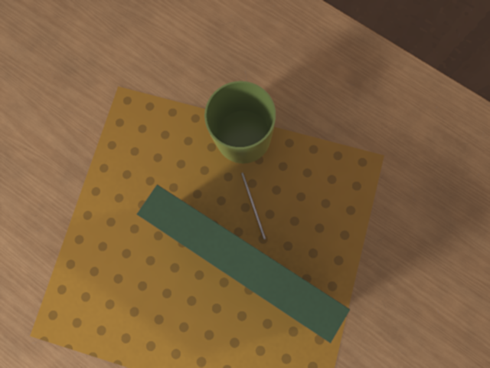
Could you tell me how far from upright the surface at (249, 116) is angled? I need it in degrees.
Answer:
90
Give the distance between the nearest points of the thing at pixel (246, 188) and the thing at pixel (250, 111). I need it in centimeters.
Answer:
1.0
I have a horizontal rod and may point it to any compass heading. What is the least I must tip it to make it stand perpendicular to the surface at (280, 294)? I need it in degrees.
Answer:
90
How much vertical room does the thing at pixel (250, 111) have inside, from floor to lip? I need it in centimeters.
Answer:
6.6
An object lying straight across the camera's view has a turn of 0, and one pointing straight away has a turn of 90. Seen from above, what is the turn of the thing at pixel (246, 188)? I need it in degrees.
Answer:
71
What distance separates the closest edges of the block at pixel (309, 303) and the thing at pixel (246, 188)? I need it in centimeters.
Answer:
1.3
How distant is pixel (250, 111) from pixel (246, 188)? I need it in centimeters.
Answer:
8.3
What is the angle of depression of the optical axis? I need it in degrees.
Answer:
79
